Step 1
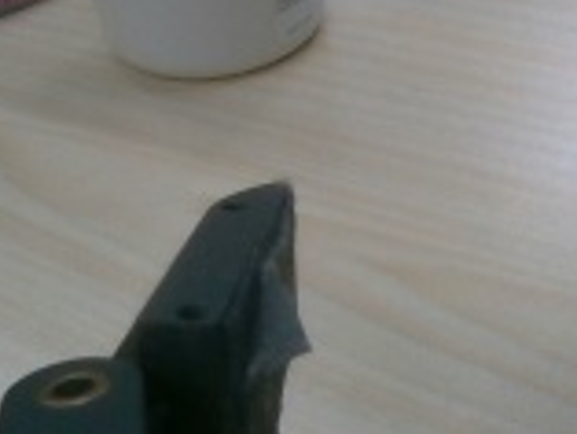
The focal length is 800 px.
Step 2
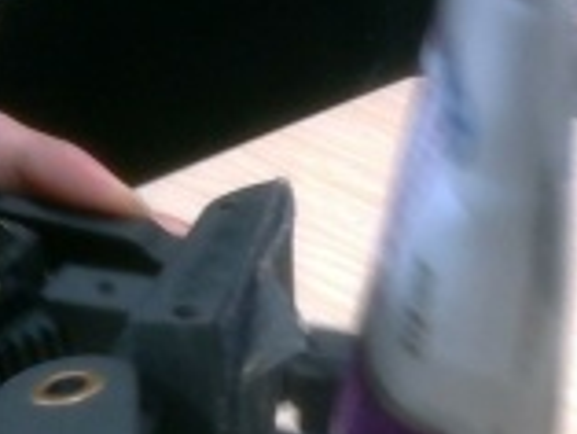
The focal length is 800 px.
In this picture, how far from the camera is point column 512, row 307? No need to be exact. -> Approximately 105 millimeters
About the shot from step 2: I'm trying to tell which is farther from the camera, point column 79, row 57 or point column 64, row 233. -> Point column 79, row 57
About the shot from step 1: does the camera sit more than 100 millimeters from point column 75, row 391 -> No
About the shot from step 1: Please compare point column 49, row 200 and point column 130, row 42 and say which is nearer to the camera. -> Point column 49, row 200
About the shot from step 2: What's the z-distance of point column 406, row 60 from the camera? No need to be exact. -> Approximately 1577 millimeters
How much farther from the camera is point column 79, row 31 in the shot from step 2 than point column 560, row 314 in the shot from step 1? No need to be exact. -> 1150 millimeters
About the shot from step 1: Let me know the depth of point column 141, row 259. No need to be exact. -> Approximately 186 millimeters
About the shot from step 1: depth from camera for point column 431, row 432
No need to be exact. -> Approximately 141 millimeters
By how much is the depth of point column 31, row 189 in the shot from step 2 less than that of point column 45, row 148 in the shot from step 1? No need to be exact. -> 40 millimeters
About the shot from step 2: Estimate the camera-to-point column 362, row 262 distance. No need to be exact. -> Approximately 451 millimeters
